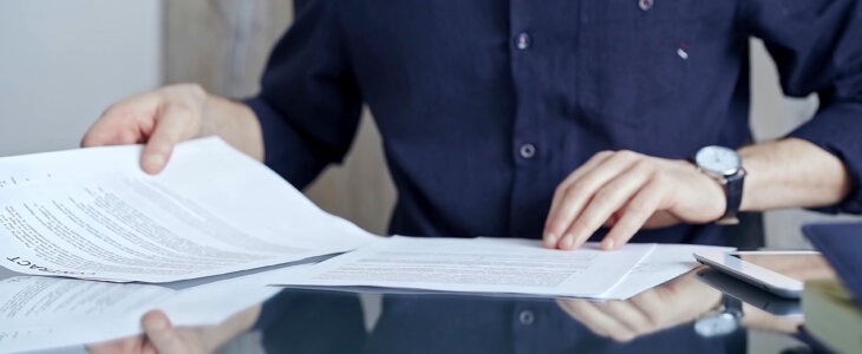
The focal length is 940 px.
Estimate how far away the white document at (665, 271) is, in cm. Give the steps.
Edges: (599, 298), (715, 246)
Real size across the view ≈ 8.1 cm
Size in pixels = sqrt((715 - 599)^2 + (298 - 246)^2) = 127 px
Depth = focal length * real size / size in pixels = 940 * 8.1 / 127 = 60.0 cm
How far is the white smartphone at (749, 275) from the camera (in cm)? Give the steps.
Edges: (693, 254), (820, 254)
Real size across the view ≈ 7.2 cm
Size in pixels = 820 - 693 = 127 px
Depth = focal length * real size / size in pixels = 940 * 7.2 / 127 = 53.3 cm
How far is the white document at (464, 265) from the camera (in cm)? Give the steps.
Edges: (274, 284), (653, 246)
Real size across the view ≈ 24.6 cm
Size in pixels = sqrt((653 - 274)^2 + (284 - 246)^2) = 381 px
Depth = focal length * real size / size in pixels = 940 * 24.6 / 381 = 60.7 cm
